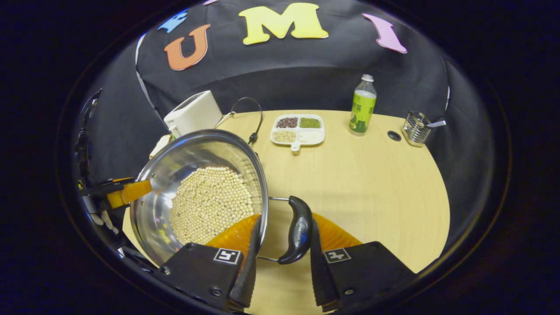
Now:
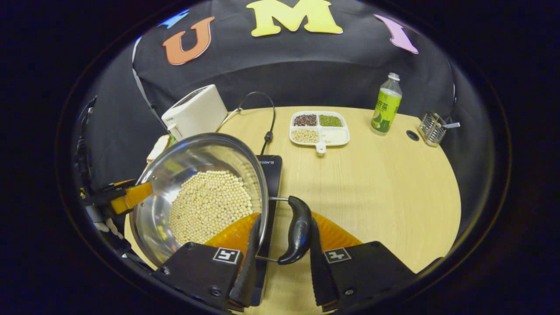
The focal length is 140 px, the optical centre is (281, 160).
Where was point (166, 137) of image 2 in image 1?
[167, 137]
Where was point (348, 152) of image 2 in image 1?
[322, 151]
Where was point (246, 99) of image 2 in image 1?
[237, 104]
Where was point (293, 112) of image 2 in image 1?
[278, 115]
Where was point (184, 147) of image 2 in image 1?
[184, 144]
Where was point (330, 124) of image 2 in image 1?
[309, 125]
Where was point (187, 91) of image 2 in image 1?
[186, 96]
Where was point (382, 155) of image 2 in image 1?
[356, 153]
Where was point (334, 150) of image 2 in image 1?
[309, 149]
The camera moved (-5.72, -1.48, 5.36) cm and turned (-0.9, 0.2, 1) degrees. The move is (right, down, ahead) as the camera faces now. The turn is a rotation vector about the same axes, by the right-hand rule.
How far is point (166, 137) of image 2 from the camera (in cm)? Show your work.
Match in image 1: (167, 137)
Lens distortion: too large to triangulate
Estimated depth ≈ 41.8 cm
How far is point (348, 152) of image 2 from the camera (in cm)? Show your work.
Match in image 1: (322, 151)
Lens distortion: too large to triangulate
Estimated depth ≈ 32.2 cm
